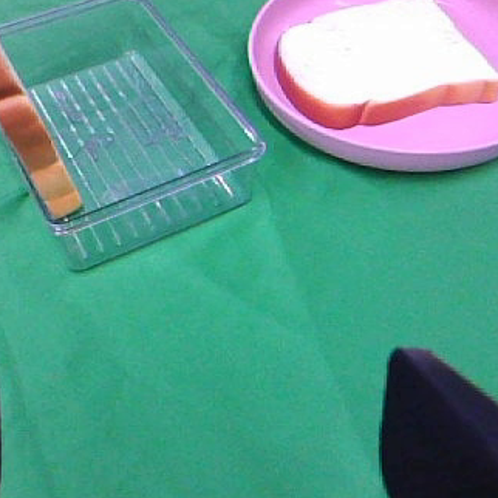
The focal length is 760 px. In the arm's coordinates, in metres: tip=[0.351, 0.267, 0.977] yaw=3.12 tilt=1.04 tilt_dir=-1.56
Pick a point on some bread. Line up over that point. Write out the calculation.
Bread: at (378, 62)
Going straight down, the gripper lands: below the image
Error right in the image ~ 0.122 m
Error up in the image ~ 0.349 m
Image right, in the arm's axes = (cos(yaw), sin(yaw)) = (cos(3.12), sin(3.12)) = (-1.000, 0.022)
Image up, in the arm's axes = (-sin(yaw), cos(yaw)) = (-0.022, -1.000)
Move = error right * image right + error up * image up = 0.122 * (-1.000, 0.022) + 0.349 * (-0.022, -1.000) = (-0.130, -0.346) m
Target = tip + move = (0.351, 0.267) + (-0.130, -0.346) = (0.221, -0.079) m
Length of the move = sqrt((-0.130)**2 + (-0.346)**2) = 0.370 m
Already lined up (within 0.02 m)? 0.370 >= 0.02, so no
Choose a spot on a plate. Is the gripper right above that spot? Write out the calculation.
Plate: at (446, 138)
Going straight down, the gripper lands: below the image
Error right in the image ~ 0.161 m
Error up in the image ~ 0.294 m
Image right, in the arm's axes = (cos(yaw), sin(yaw)) = (cos(3.12), sin(3.12)) = (-1.000, 0.022)
Image up, in the arm's axes = (-sin(yaw), cos(yaw)) = (-0.022, -1.000)
Move = error right * image right + error up * image up = 0.161 * (-1.000, 0.022) + 0.294 * (-0.022, -1.000) = (-0.167, -0.290) m
Target = tip + move = (0.351, 0.267) + (-0.167, -0.290) = (0.184, -0.023) m
Length of the move = sqrt((-0.167)**2 + (-0.290)**2) = 0.335 m
Lined up (within 0.02 m)? 0.335 >= 0.02, so no
